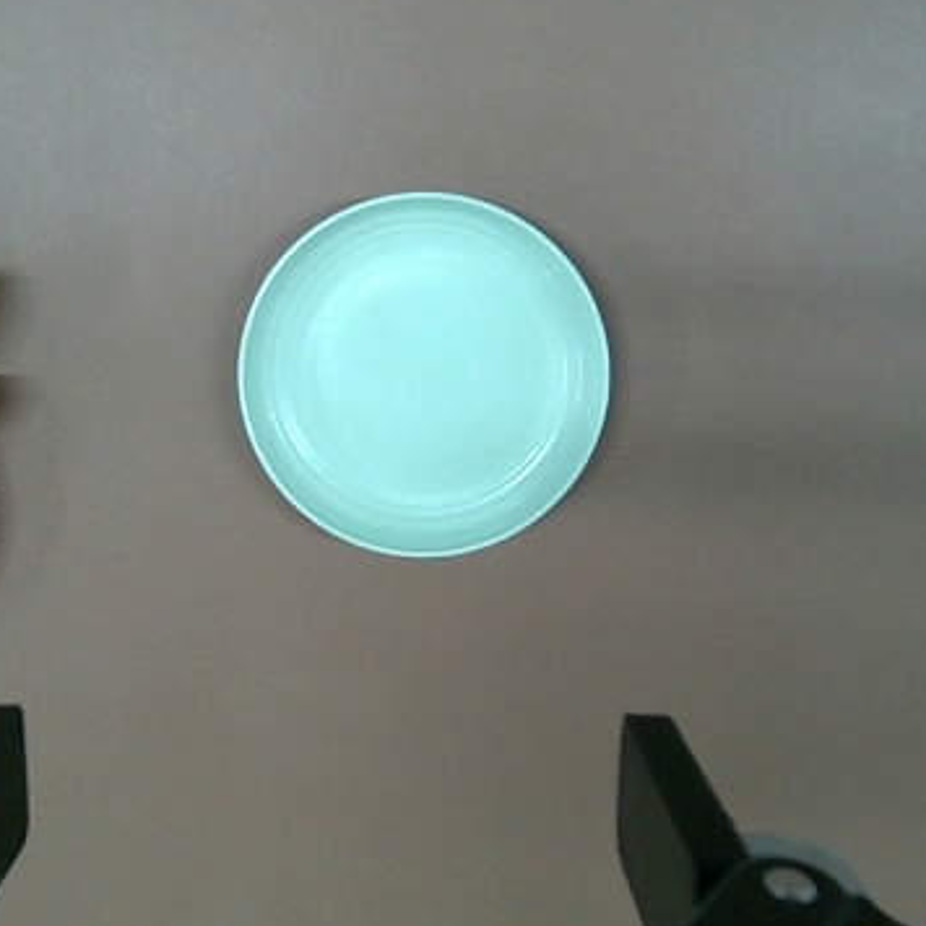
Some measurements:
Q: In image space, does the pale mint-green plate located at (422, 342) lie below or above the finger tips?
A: above
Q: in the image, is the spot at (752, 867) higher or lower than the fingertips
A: lower
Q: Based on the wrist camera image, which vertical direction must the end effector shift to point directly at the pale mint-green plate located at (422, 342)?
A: up
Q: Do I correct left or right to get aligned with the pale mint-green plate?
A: right
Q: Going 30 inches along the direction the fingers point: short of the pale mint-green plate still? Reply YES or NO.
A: NO
